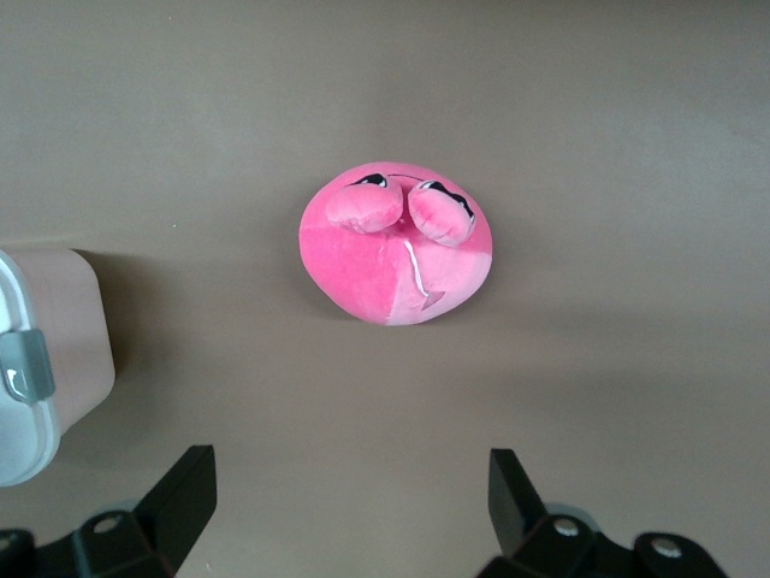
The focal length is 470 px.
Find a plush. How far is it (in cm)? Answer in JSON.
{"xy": [397, 241], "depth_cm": 38.1}
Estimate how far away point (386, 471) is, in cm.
57.5
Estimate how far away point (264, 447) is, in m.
0.578
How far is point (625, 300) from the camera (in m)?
0.522
